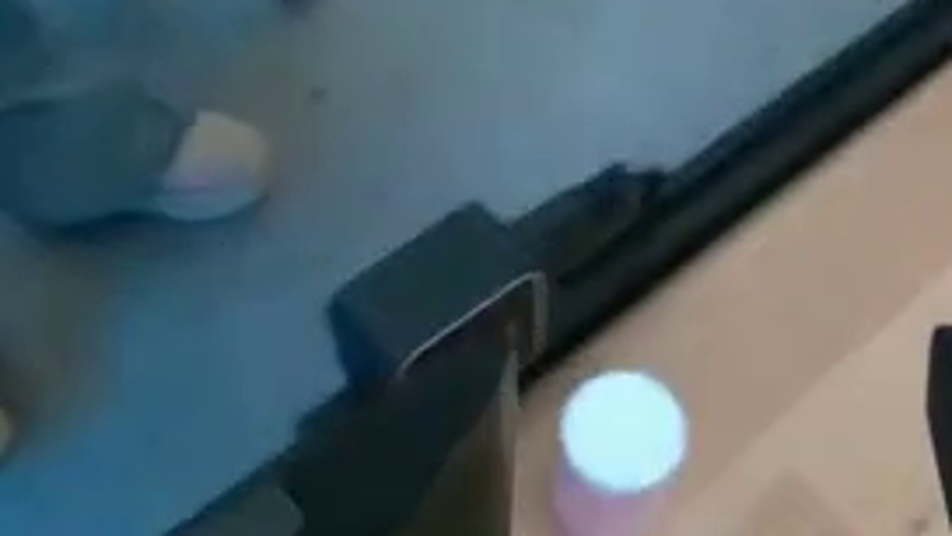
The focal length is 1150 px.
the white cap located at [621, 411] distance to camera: 245 mm
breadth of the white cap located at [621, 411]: 26 mm
